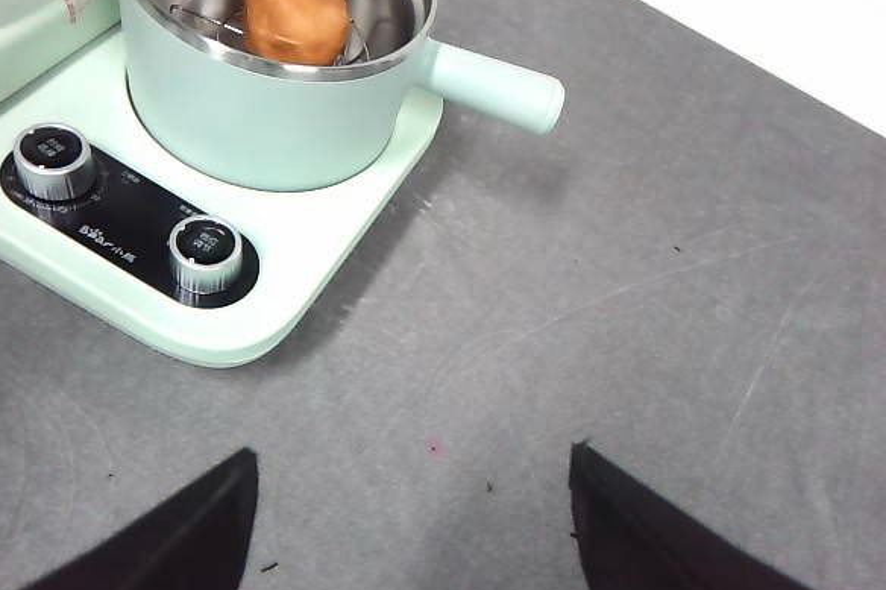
Q1. side-to-side offset of the orange-brown potato at column 298, row 18 from fingertips
Measure in cm.
A1. 5.6 to the left

Q2. Compute the depth of the orange-brown potato at column 298, row 18 in camera coordinates. Measure in cm.
A2. 33.6

Q3. Camera frame question: should the TCP go up or down to point at the orange-brown potato at column 298, row 18?
A3. up

